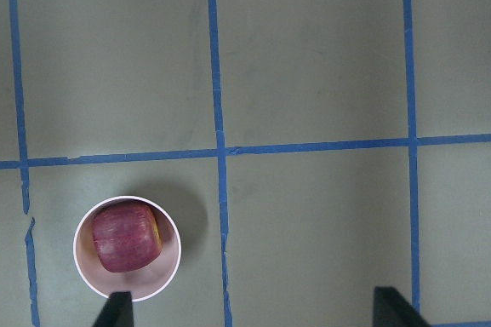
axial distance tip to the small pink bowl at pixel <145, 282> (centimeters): 30
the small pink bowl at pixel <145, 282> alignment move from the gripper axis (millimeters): left 105, then down 123
